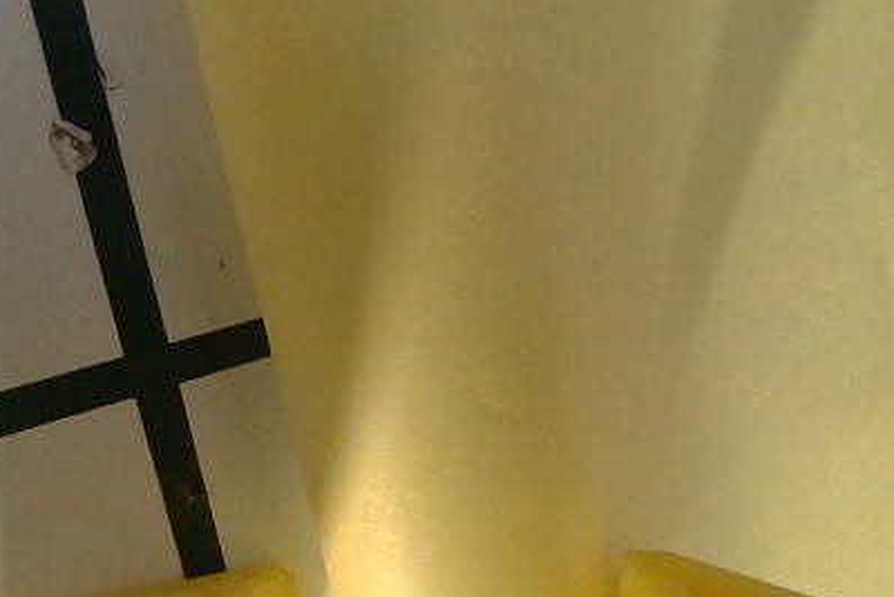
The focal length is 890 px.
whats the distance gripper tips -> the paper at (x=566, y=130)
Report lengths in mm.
50 millimeters.
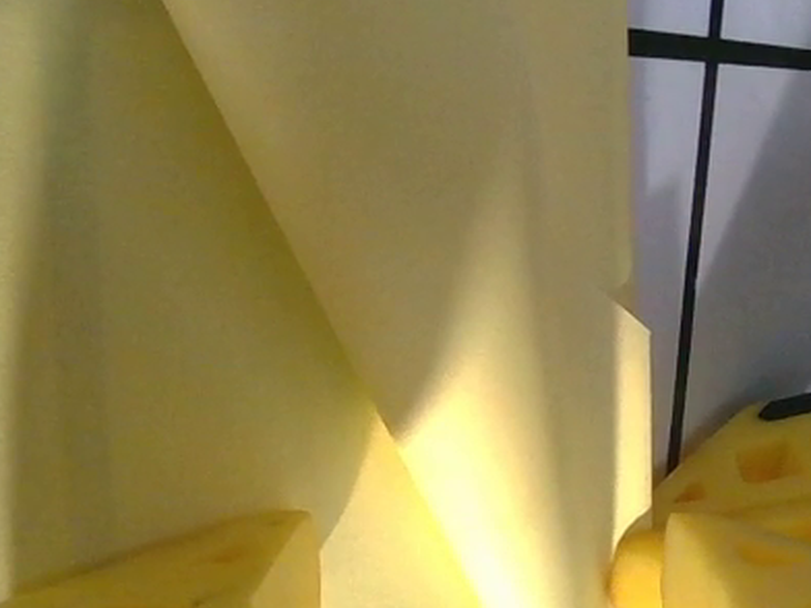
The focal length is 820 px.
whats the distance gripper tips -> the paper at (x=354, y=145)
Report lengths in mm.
48 millimeters.
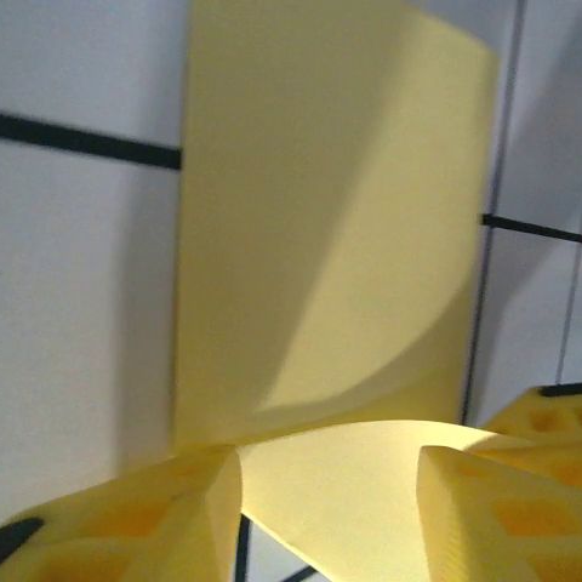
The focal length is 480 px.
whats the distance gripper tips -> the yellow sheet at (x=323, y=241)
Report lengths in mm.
50 millimeters.
